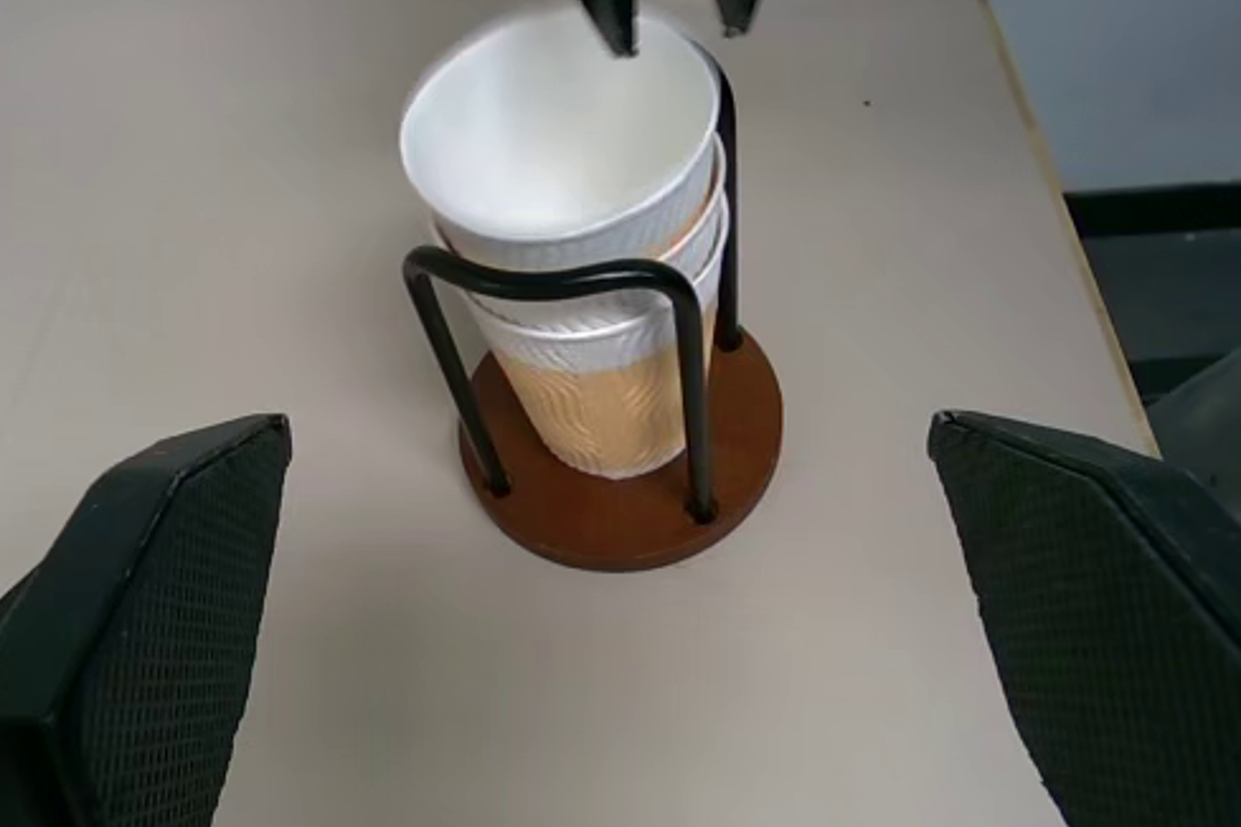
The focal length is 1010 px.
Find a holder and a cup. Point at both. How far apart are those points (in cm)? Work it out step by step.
Holder: at (577, 518), depth ~ 29.7 cm
Cup: at (554, 150), depth ~ 25.3 cm
Offset in the image plane ~ 10.0 cm
Depth offset = 29.7 - 25.3 = 4.4 cm
Distance = sqrt(offset in the image plane**2 + depth offset**2) = sqrt(10.0**2 + 4.4**2) = 10.9 cm
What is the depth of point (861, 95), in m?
0.384
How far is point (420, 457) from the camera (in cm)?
32.5
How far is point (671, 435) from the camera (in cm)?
28.0
